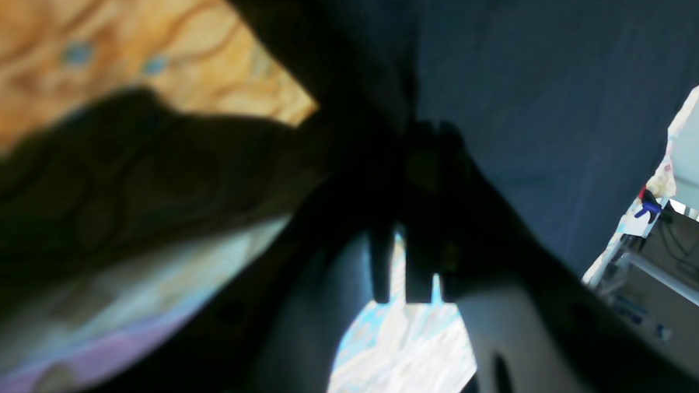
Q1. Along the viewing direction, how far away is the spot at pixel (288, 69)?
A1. Its depth is about 8.8 cm.

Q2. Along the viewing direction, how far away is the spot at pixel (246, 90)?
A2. Its depth is about 8.4 cm.

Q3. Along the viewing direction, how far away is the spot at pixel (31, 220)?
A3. Its depth is about 7.0 cm.

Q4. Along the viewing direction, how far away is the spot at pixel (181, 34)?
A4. Its depth is about 7.1 cm.

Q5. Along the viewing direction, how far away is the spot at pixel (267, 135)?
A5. Its depth is about 9.3 cm.

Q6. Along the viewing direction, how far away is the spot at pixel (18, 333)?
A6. Its depth is about 7.7 cm.

